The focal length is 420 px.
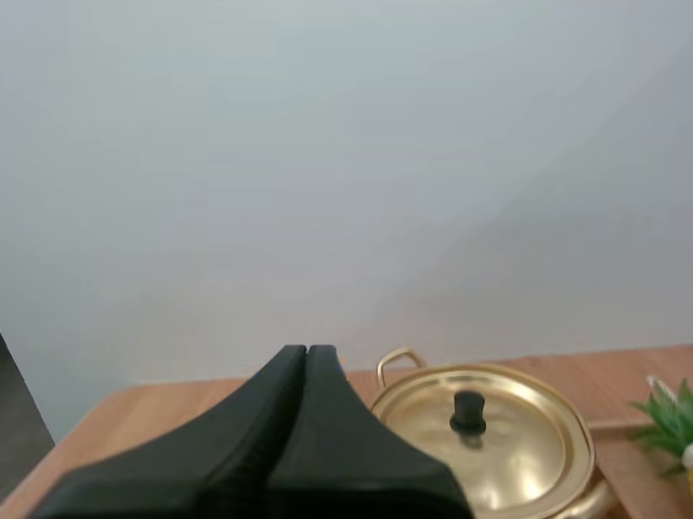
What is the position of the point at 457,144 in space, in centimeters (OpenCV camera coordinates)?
(10.9, -12.1, 44.4)

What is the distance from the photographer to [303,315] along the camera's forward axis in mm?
520

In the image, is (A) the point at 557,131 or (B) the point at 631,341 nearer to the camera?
(A) the point at 557,131

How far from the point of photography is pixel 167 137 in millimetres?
445

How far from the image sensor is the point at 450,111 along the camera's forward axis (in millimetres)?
433

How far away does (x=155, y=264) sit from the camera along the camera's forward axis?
49.9 centimetres

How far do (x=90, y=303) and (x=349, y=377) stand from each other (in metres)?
0.336

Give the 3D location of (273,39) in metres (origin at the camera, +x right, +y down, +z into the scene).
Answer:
(-0.079, -0.215, 0.410)

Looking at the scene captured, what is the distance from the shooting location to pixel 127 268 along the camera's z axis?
0.502m

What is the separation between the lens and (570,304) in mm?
507

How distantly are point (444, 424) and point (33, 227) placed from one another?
0.499 meters

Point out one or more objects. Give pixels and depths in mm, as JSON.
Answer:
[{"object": "lidded pot", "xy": [483, 439], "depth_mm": 309}]

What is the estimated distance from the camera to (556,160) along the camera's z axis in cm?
44.9

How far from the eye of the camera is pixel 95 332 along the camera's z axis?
1.751 ft

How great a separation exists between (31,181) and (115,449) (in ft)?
1.017

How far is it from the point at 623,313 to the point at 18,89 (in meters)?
0.720

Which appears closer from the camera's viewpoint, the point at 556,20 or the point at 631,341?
the point at 556,20

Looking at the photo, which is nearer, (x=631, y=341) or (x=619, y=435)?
(x=619, y=435)
